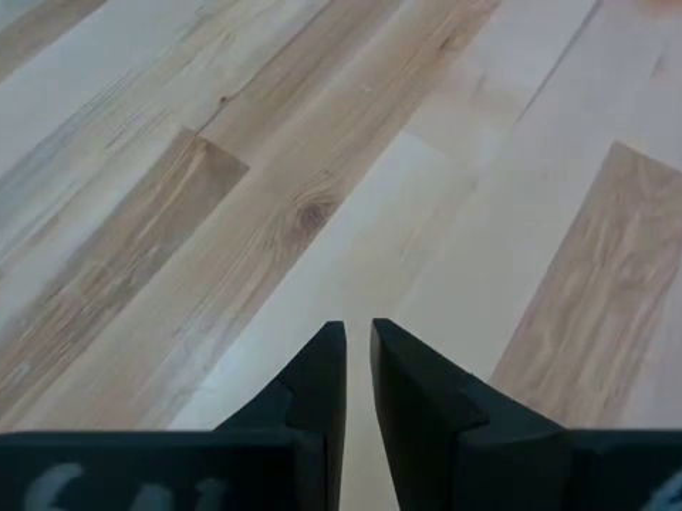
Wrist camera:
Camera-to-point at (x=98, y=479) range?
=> Estimated at 3.4 cm.
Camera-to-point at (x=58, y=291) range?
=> Estimated at 17.0 cm.
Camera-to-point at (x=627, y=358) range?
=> Estimated at 18.1 cm.
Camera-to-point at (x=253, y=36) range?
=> Estimated at 23.5 cm.
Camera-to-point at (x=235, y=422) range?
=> Estimated at 6.1 cm.
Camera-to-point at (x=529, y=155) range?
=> Estimated at 21.8 cm.
